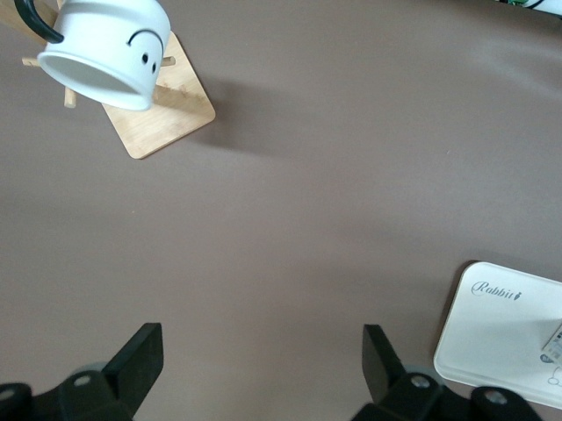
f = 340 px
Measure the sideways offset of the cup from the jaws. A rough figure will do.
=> 13 centimeters to the left
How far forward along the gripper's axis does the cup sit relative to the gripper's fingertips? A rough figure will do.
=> Roughly 12 centimeters
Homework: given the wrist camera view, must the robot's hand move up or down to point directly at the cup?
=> Up
